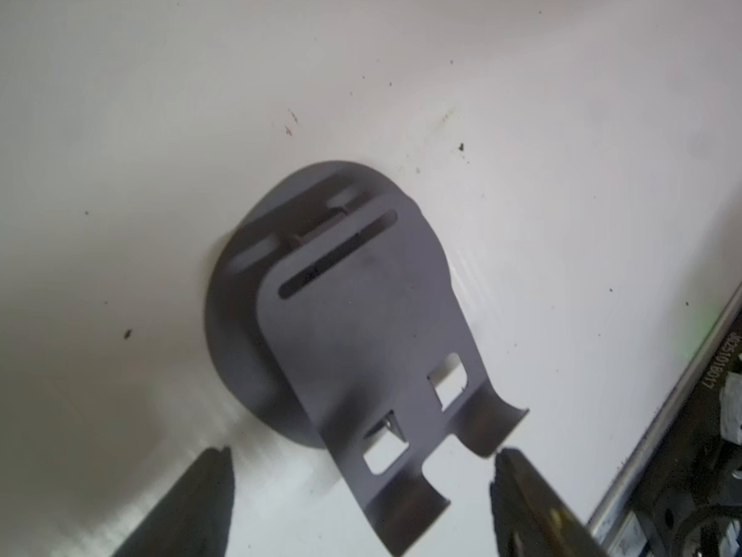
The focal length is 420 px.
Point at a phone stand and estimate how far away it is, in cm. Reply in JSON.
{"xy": [370, 326], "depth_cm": 12.2}
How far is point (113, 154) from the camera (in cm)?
10.7
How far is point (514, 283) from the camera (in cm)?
17.2
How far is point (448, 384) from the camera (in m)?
0.139
